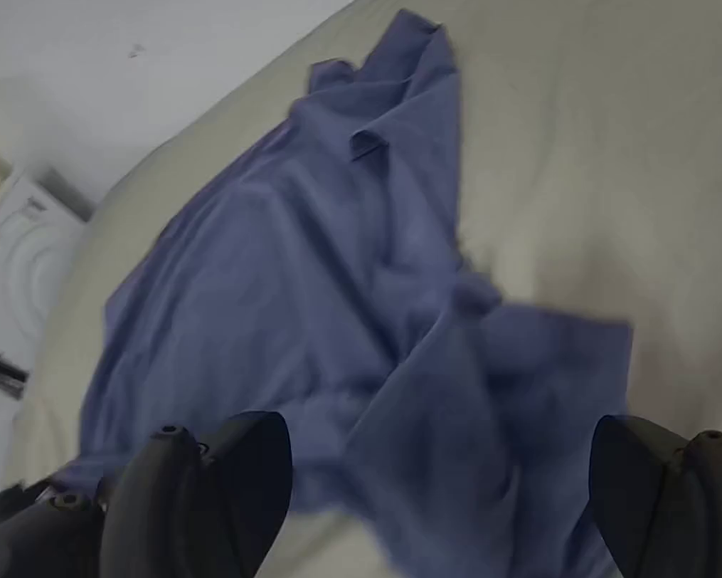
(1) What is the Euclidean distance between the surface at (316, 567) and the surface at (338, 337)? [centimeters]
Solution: 13.3 cm
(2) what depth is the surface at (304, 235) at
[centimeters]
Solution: 29.9 cm
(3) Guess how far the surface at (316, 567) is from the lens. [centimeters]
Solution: 18.7 cm
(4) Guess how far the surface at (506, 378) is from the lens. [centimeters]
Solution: 18.2 cm
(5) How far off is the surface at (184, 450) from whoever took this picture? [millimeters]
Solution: 78 mm
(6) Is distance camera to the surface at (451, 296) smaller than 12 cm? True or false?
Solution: false
